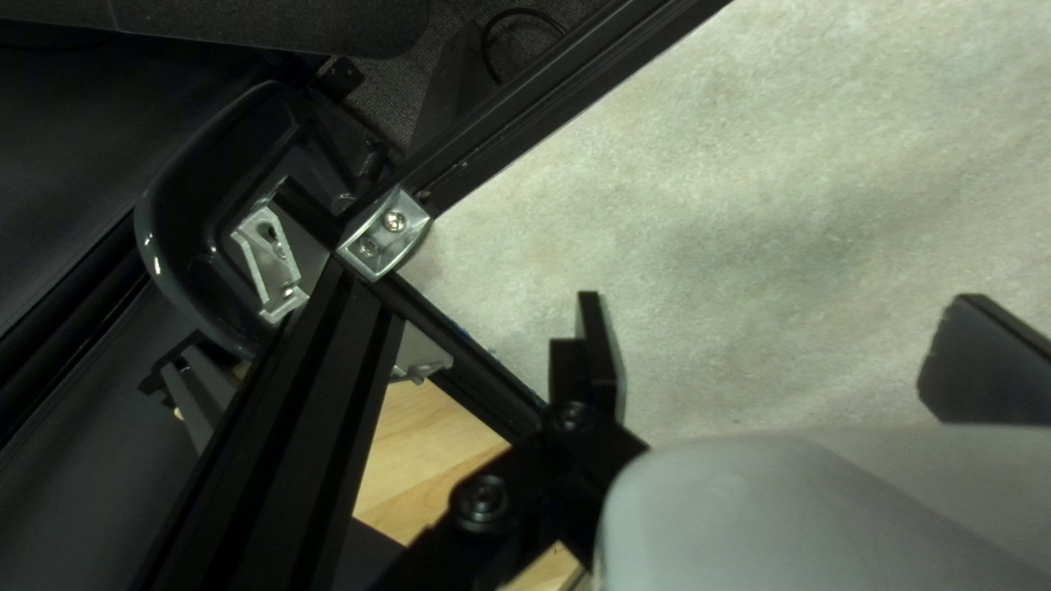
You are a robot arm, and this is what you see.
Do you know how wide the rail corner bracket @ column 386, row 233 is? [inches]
0.8 inches
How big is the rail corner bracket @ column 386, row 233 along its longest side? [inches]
1.4 inches
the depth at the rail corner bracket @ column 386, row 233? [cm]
22.7 centimeters
